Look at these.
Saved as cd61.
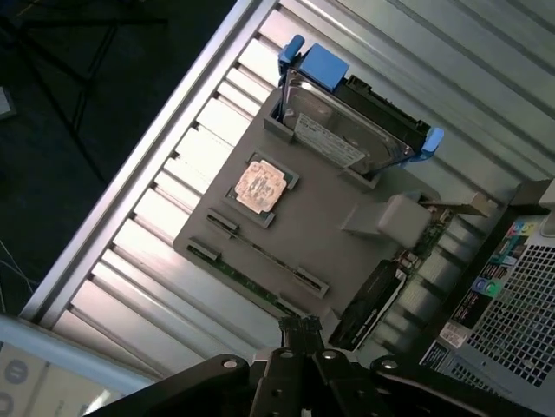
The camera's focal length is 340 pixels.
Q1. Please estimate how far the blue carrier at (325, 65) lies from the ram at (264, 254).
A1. ~199 mm

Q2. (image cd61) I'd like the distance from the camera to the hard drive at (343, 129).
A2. ~248 mm

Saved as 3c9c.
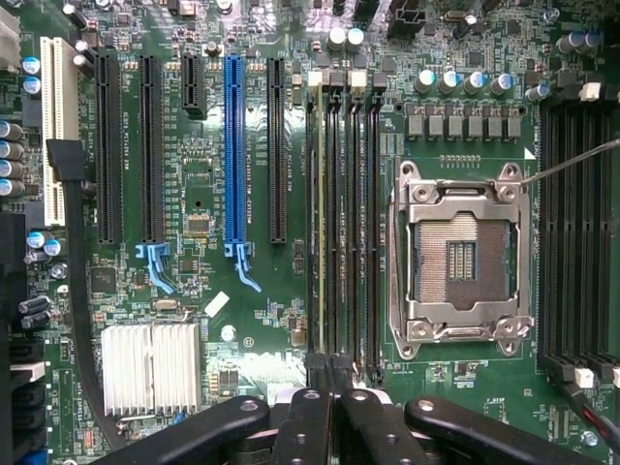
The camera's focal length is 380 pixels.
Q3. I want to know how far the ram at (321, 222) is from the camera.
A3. ~194 mm

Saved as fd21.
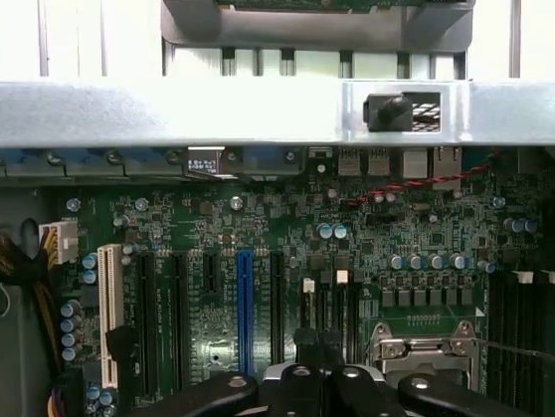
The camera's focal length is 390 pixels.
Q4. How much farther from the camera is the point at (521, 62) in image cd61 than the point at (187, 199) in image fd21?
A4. 130 mm

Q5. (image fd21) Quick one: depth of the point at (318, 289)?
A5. ~248 mm

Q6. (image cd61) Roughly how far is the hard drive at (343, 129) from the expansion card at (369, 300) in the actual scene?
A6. ~151 mm

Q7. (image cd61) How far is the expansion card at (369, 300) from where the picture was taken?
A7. ~301 mm

